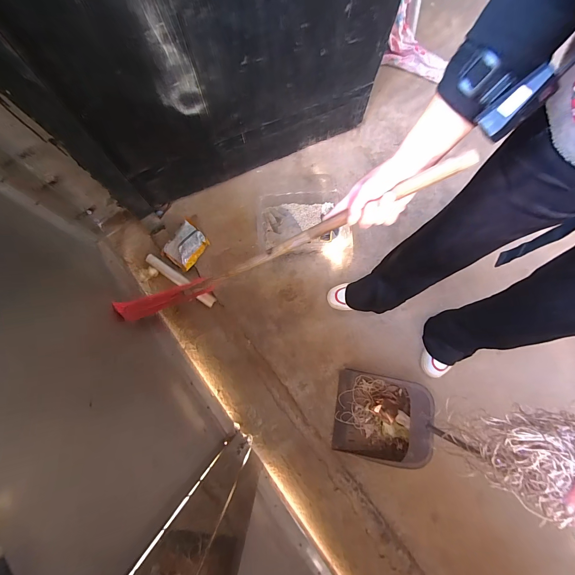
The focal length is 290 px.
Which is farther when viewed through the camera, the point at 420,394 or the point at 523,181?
the point at 420,394

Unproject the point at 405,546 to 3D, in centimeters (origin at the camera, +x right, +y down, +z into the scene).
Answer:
(35.8, 78.5, 87.0)

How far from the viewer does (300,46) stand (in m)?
0.806

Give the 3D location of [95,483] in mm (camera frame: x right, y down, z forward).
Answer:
(-507, 519, 758)

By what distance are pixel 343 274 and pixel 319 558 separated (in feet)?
2.895

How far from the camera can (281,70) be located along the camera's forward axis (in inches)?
33.25

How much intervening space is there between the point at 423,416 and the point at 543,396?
0.554 meters

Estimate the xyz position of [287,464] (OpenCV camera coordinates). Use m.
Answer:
(-0.001, 0.566, 0.916)

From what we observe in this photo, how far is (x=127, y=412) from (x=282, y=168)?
1039 millimetres

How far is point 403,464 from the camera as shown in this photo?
2.756 feet

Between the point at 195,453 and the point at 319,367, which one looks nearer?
the point at 195,453

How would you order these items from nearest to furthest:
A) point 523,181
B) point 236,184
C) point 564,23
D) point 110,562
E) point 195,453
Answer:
point 564,23 < point 523,181 < point 110,562 < point 195,453 < point 236,184

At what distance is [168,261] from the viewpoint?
1097mm

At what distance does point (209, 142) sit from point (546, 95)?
35.39 inches

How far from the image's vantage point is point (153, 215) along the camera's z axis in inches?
43.43

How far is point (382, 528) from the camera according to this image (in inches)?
34.83

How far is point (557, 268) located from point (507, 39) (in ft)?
1.363

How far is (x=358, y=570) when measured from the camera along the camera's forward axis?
0.842 m

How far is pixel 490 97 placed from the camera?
0.323 meters

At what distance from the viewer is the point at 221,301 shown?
1063 millimetres

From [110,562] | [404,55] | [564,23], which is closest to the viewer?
[564,23]

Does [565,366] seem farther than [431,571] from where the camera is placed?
Yes

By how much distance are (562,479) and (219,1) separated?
110.6cm
